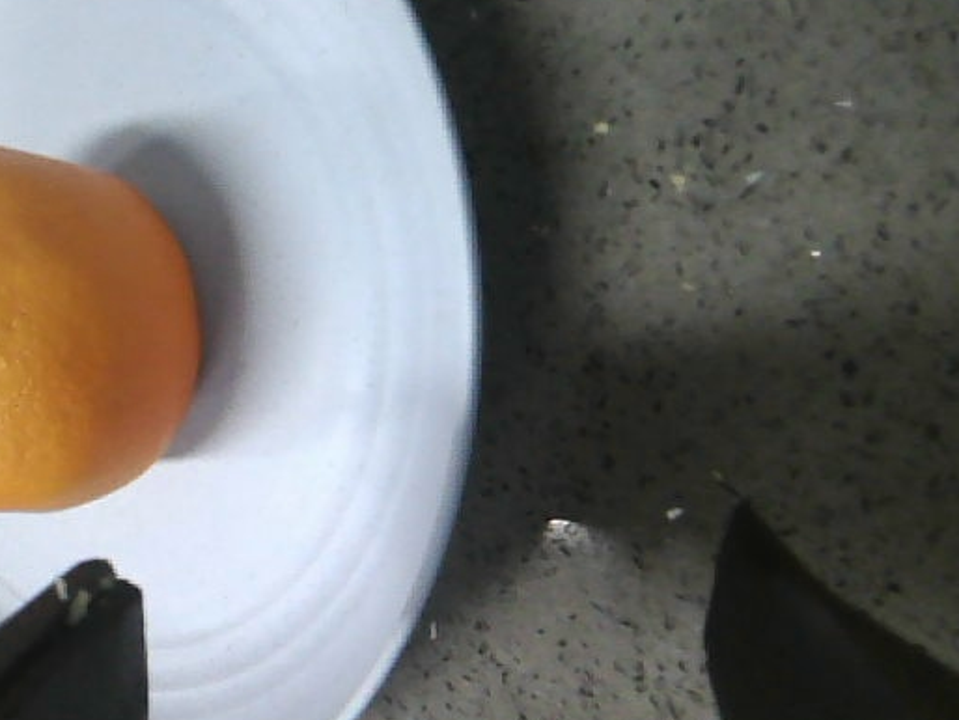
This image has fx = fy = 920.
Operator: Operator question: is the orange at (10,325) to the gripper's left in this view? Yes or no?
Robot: yes
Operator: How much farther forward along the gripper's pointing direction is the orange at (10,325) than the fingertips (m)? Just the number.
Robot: 0.050
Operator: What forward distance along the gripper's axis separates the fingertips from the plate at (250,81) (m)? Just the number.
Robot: 0.102
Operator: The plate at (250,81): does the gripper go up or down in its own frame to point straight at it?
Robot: up
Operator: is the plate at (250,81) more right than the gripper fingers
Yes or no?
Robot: no
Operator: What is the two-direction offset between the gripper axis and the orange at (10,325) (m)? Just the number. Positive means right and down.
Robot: -0.069, -0.023
